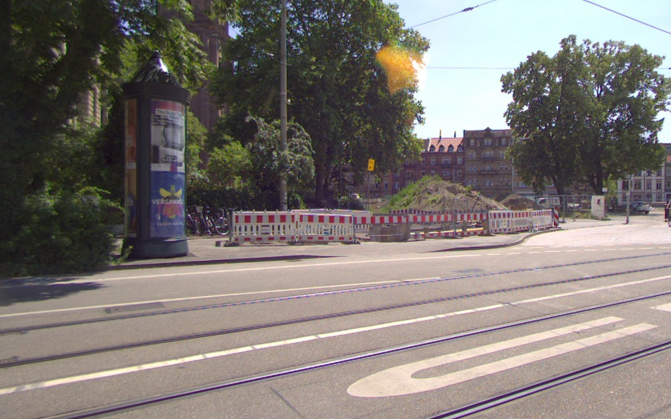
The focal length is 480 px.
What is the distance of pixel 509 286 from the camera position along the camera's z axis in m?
7.74

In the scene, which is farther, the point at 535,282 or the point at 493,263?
the point at 493,263

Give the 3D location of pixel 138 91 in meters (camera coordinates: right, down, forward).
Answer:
(-4.95, -2.88, 12.83)

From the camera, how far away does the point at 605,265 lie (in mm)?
9968

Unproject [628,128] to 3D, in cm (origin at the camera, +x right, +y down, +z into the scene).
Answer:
(3375, -901, 5239)

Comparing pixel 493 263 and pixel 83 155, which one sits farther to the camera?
pixel 83 155

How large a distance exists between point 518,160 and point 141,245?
5544cm

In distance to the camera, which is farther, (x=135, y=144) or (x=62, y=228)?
(x=135, y=144)

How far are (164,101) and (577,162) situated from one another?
51.7 meters

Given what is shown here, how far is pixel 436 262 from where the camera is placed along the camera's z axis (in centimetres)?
1120

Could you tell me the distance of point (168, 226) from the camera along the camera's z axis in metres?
13.3

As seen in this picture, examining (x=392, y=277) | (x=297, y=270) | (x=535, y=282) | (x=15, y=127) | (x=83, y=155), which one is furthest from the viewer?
(x=83, y=155)

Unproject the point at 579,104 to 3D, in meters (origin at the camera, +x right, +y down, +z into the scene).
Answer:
(26.51, -11.00, 49.87)

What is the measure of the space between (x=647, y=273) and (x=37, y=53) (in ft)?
49.3

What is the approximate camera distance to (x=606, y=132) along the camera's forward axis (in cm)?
5218

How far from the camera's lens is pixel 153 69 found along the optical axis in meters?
13.3

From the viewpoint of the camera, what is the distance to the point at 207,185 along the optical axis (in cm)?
2283

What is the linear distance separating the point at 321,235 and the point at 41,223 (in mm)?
8691

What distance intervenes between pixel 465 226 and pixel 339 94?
18.0 meters

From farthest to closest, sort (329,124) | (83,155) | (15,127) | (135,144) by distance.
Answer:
(329,124)
(83,155)
(135,144)
(15,127)

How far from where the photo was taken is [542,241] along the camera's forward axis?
1691 cm

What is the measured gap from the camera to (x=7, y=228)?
11784mm

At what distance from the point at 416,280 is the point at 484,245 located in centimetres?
816
